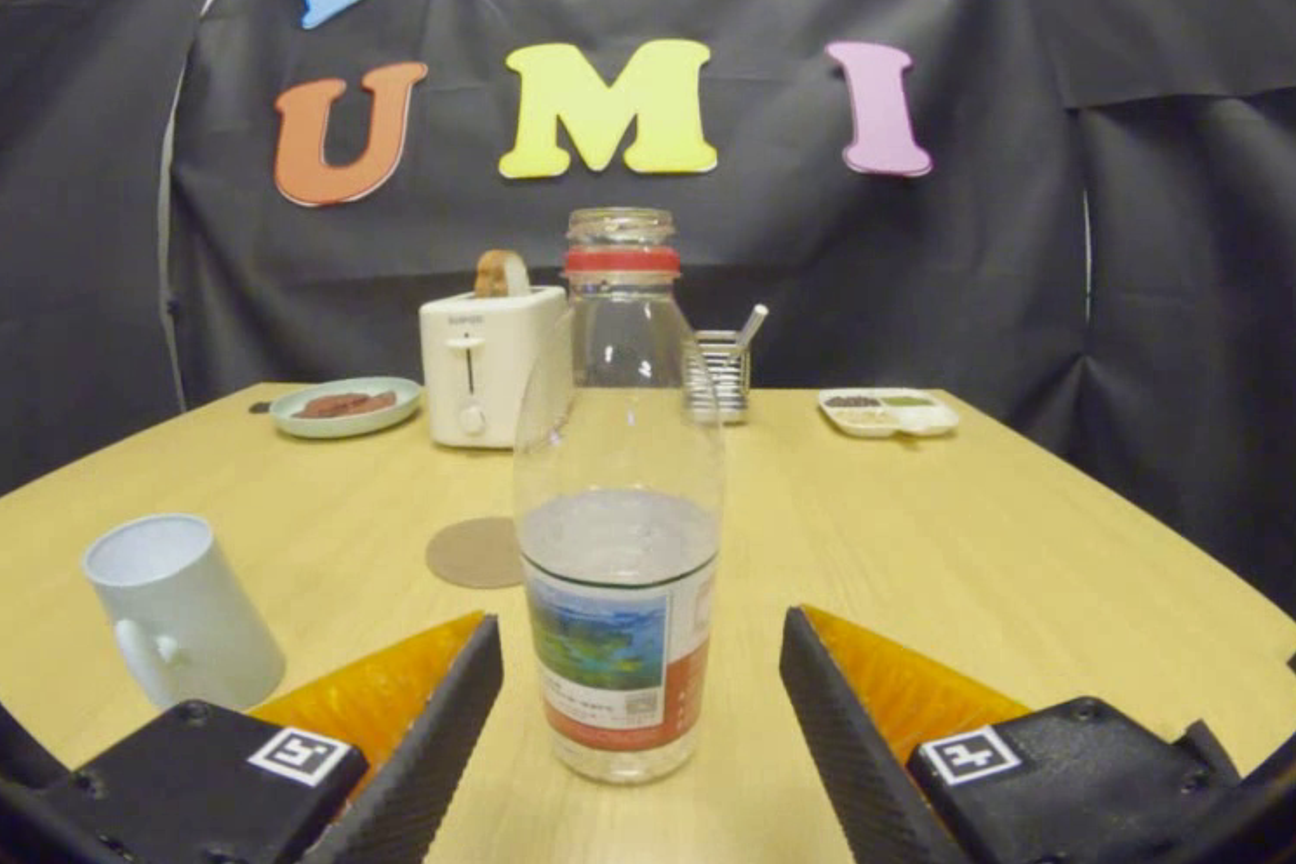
Q: Can you work out the 3D position of the white toaster relative to the camera? Please use x right, y down, z forward and give the numbers in m.
A: (-0.147, -0.080, 0.504)
Q: Find the white mug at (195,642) in the camera frame (x right, y down, z forward) and report its coordinates in m.
A: (-0.195, 0.119, 0.170)
Q: Give the bottle's coordinates in the camera frame, in m, with axes x right, y down, z forward.
A: (-0.005, 0.008, 0.144)
